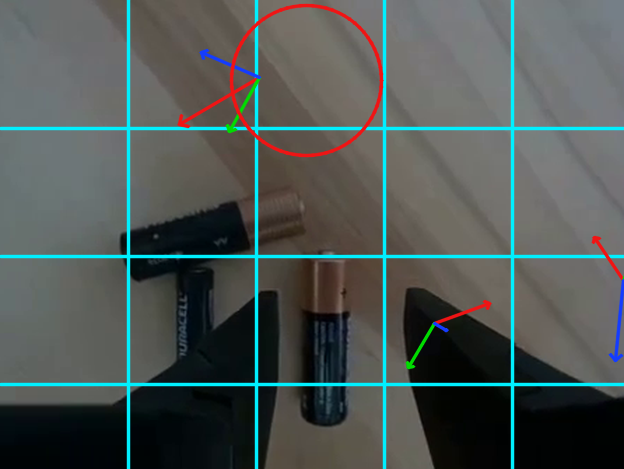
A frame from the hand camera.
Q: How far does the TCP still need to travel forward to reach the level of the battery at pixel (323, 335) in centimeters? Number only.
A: 1.1
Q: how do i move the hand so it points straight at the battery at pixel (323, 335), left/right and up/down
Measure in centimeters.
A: left 0.0 and down 1.5
